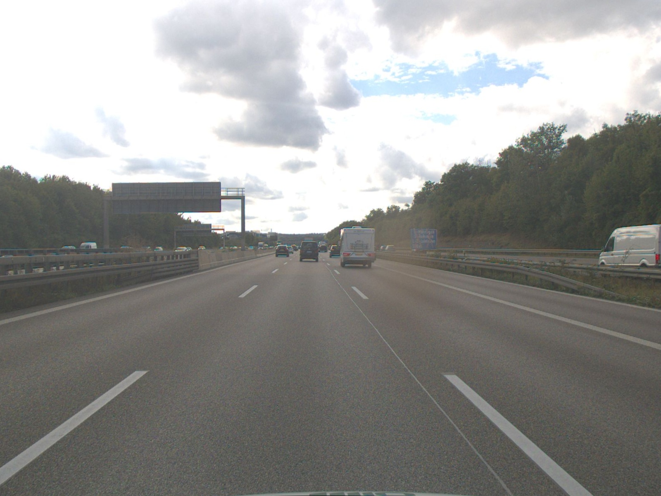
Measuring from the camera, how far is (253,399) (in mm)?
6649

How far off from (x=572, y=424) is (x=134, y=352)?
610 centimetres

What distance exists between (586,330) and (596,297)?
9241 millimetres

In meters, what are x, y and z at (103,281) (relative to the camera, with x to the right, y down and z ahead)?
(-8.24, 1.17, 24.12)

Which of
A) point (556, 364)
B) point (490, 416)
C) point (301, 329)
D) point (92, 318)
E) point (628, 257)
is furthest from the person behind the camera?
point (628, 257)

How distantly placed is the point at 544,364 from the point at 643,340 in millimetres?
3374

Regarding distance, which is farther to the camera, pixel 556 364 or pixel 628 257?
pixel 628 257

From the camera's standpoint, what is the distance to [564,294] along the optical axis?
22.5 meters

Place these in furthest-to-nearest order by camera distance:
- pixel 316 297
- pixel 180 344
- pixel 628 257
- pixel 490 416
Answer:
pixel 628 257
pixel 316 297
pixel 180 344
pixel 490 416

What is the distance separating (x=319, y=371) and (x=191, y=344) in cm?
296

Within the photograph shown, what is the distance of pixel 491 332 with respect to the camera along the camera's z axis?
1205 centimetres

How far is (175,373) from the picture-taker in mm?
8041

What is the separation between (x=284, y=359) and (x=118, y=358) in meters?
2.21

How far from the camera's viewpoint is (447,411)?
6.29 m

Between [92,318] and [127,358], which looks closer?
[127,358]

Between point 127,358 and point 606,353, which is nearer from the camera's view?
point 127,358

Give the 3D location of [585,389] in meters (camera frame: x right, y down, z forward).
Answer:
(2.81, 1.49, 7.38)

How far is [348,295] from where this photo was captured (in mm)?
20937

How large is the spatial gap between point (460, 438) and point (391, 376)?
103 inches

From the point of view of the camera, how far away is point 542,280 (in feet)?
91.3

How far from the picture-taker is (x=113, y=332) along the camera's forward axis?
38.5 feet

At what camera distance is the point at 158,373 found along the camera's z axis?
7967 millimetres

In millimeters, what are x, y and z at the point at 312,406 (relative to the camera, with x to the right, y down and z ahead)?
(-168, 1444, 6408)
